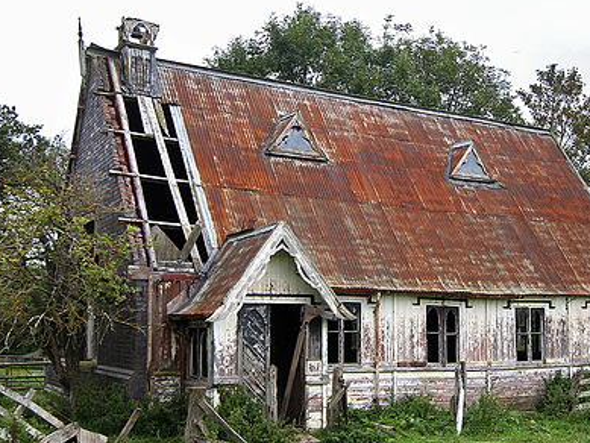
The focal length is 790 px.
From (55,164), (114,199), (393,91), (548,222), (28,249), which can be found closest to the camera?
(28,249)

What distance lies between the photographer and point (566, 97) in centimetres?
3987

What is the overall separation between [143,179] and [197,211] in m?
1.67

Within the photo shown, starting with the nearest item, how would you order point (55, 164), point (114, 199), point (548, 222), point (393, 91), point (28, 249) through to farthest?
point (28, 249) < point (114, 199) < point (548, 222) < point (55, 164) < point (393, 91)

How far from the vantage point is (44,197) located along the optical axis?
1589cm

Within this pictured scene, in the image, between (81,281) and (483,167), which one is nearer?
(81,281)

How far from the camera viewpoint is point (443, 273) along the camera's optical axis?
65.3 feet

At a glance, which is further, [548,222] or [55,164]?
[55,164]

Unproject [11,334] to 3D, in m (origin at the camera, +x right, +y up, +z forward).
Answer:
(-5.80, -2.32, 16.24)

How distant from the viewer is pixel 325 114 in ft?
79.1

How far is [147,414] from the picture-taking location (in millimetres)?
15548

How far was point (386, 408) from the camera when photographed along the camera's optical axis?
17997 millimetres

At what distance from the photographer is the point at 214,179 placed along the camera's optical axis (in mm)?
19195

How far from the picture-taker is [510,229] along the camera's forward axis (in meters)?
23.1

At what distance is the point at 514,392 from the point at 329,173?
7.66 metres

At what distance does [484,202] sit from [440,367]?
21.2 feet

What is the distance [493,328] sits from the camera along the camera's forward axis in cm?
2051

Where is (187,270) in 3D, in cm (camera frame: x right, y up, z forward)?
(-233, -107, 1712)

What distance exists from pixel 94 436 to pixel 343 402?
4946mm

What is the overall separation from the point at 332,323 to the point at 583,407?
668cm

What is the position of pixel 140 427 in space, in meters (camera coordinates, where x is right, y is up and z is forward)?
(-3.04, -4.05, 15.48)

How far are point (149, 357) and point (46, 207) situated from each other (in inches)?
145
